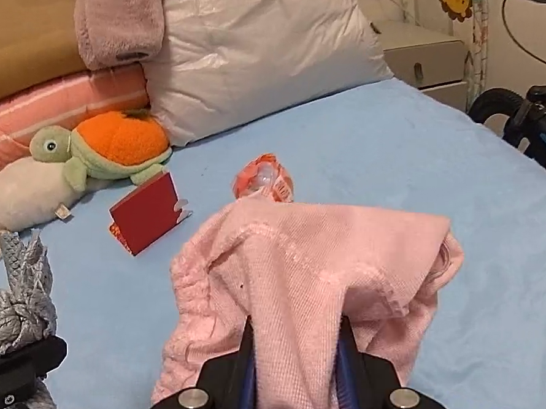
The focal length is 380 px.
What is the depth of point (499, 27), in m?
1.027
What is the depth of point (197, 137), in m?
0.644
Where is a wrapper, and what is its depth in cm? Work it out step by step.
Pixel: (267, 180)
Edge pixels: (237, 175), (291, 179)
Span in the image = sqrt((291 - 237)**2 + (179 - 175)**2) = 54 px
Real span ~ 6.5 cm
Distance from the camera = focal length * real span / span in the image = 380 * 6.5 / 54 = 45.7 cm
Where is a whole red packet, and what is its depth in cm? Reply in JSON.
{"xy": [147, 214], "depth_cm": 44.4}
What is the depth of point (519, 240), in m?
0.385
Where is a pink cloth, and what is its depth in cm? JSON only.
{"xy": [316, 281], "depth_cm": 10.9}
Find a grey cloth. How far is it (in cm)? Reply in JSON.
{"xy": [18, 312], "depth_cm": 12.5}
